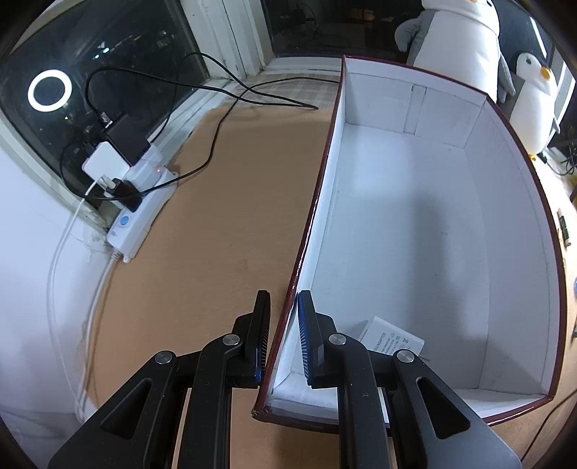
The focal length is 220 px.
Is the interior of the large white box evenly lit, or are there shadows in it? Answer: There are soft shadows inside the box, so it is not evenly lit.
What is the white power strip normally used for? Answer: Supplying electricity to several devices
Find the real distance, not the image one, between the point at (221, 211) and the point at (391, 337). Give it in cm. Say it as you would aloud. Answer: twenty centimetres
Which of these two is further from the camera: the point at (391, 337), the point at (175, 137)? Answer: the point at (175, 137)
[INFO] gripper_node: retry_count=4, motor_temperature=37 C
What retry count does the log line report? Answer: The log line reports a retry count of 4.
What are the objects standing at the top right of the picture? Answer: They are white and grey penguin figures.
